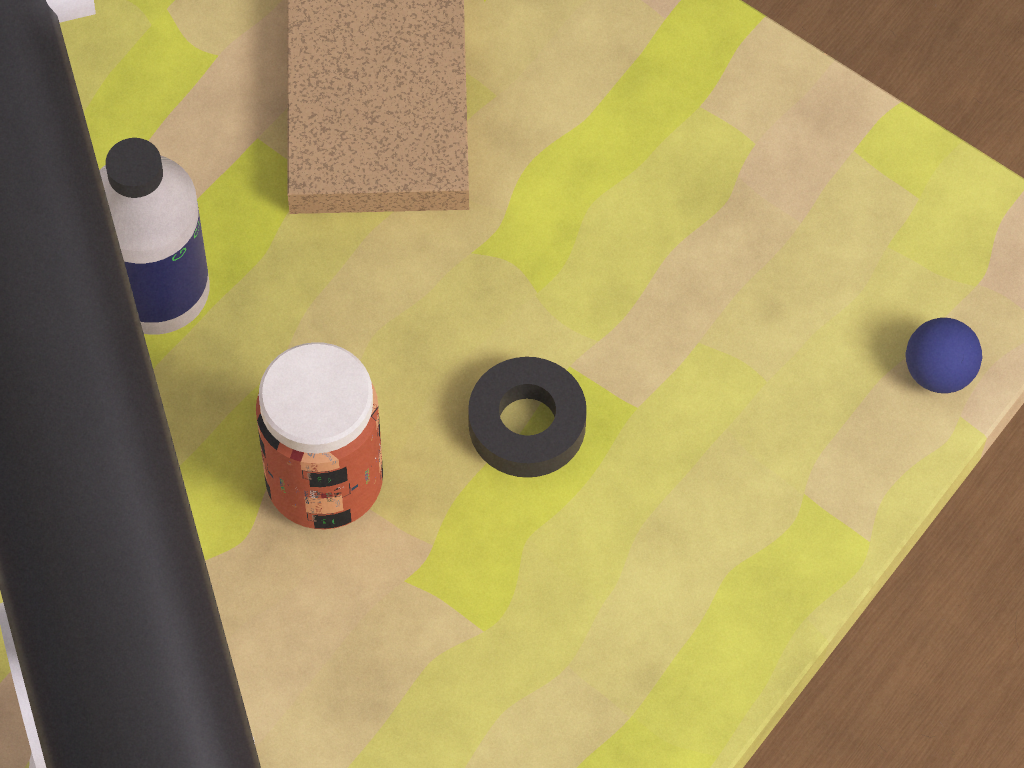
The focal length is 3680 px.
In this image, the depth of the ball at [943, 355] is roughly 2.05 meters.
Measured in 3D, the distance from the ball at [943, 355] to the jar at [319, 436] is 0.36 meters.
Between the jar at [319, 436] and the point at [19, 271], the one more in the foreground is the point at [19, 271].
Between the point at [340, 198] and the point at [36, 748], the more distant from the lens is the point at [340, 198].
Along the camera's viewing axis, the point at [307, 146] is 2.13 meters out.
The estimated depth of the bottle at [157, 234] from the camera is 2.00 meters.
